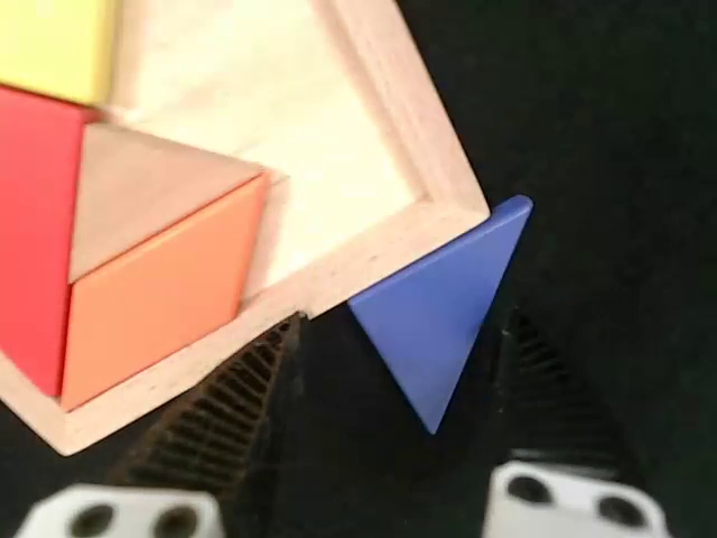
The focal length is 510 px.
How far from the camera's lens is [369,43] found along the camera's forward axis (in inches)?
4.20

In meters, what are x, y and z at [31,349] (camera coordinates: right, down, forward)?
(-0.075, 0.021, 0.119)

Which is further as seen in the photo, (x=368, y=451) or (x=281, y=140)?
(x=368, y=451)

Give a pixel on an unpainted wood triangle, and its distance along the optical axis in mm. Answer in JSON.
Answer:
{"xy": [146, 191], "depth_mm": 112}

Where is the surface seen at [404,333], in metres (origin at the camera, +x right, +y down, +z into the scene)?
(0.013, 0.018, 0.127)

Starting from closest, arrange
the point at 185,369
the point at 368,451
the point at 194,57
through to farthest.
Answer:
the point at 194,57 < the point at 185,369 < the point at 368,451

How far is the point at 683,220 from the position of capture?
0.13 meters

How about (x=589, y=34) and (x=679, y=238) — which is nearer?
(x=589, y=34)

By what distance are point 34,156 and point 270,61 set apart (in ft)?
0.17

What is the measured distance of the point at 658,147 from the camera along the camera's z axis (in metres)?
0.12

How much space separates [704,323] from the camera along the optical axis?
5.69 inches

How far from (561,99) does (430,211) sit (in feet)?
0.13

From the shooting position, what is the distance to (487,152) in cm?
12.0

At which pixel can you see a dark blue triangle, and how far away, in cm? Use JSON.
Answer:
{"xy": [437, 303], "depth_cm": 12.5}

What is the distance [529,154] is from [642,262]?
4.6 cm

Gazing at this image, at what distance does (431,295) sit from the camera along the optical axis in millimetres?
125

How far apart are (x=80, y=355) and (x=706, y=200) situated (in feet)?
0.52

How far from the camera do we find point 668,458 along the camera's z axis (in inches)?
6.40

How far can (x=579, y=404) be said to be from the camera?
0.09 metres
